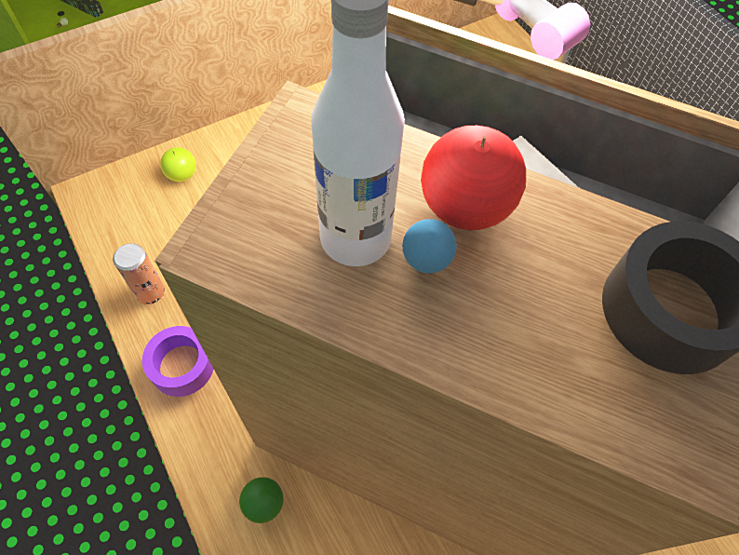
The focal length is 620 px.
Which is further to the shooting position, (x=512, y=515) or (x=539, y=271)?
(x=512, y=515)

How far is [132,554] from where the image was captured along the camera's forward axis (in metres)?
1.645

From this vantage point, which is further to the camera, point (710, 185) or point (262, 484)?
point (262, 484)

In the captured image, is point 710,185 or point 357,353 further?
point 710,185

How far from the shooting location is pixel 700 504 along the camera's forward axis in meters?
0.423

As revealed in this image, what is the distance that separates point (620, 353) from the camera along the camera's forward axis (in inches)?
18.69

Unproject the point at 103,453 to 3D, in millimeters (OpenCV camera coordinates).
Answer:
(-758, 503, 1768)

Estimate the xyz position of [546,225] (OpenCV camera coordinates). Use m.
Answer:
(0.152, -0.044, 0.529)

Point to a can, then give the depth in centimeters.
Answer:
(139,273), 103.9 centimeters

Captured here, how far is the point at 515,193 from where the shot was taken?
476 millimetres

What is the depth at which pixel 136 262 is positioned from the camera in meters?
1.025

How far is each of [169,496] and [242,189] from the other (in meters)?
1.433

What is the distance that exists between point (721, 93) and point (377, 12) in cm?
104.5

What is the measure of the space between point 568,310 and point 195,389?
73.9cm

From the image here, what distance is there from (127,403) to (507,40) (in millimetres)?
1458

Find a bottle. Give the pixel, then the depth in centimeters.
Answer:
(357, 137), 37.6 centimeters

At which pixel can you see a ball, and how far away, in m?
[261,500], 0.915 m

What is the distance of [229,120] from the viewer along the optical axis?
1.354 meters

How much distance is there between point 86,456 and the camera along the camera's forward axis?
1.763 metres

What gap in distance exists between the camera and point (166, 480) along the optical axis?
1.739 meters
